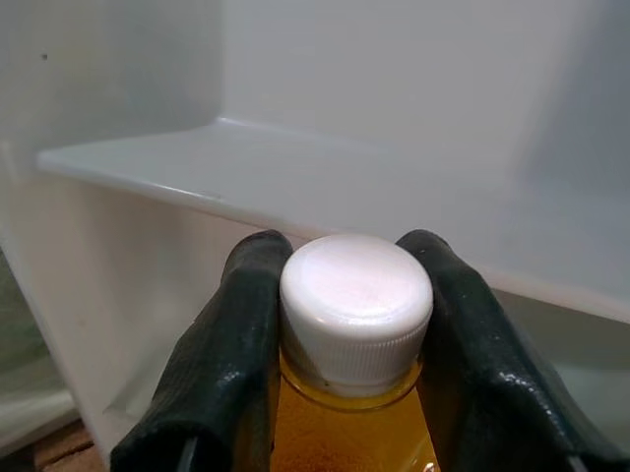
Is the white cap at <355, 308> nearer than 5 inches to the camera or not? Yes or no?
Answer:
yes
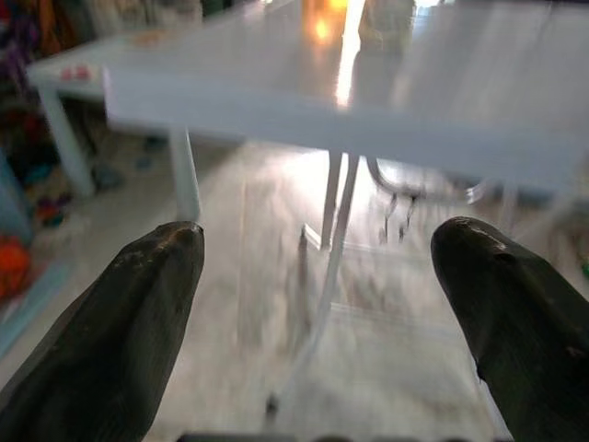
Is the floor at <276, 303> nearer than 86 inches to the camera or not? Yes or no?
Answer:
yes
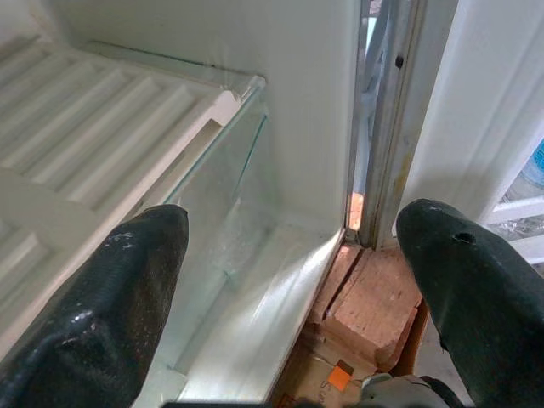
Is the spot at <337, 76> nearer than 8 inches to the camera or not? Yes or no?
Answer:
no
